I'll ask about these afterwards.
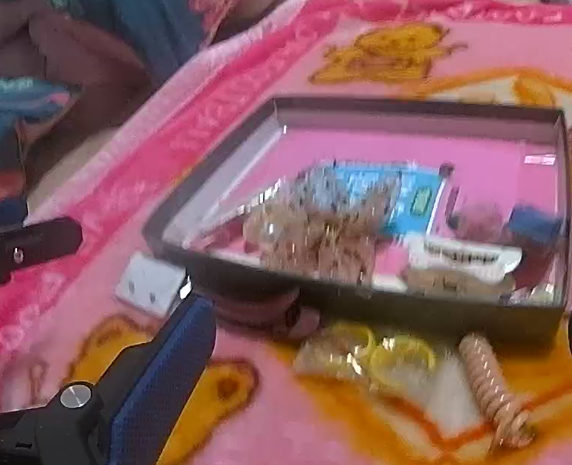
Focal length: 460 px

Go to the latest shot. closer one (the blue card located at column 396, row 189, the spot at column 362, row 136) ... the blue card located at column 396, row 189
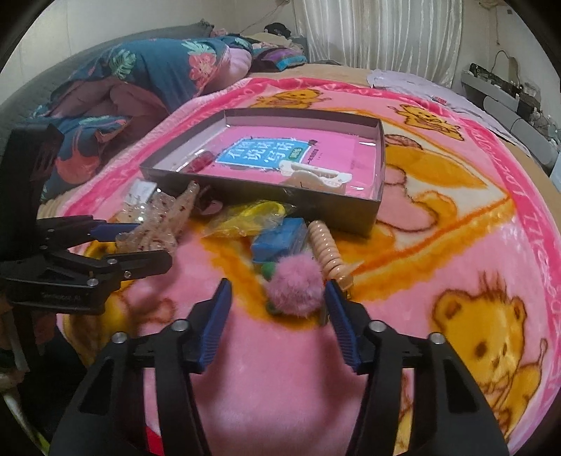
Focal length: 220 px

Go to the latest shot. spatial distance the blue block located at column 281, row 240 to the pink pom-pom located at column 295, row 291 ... 41 millimeters
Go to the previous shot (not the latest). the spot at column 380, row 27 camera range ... 672 millimeters
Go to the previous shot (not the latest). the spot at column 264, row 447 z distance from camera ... 231 millimeters
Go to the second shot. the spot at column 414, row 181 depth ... 231 millimeters
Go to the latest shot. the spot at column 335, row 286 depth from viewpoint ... 109 millimeters
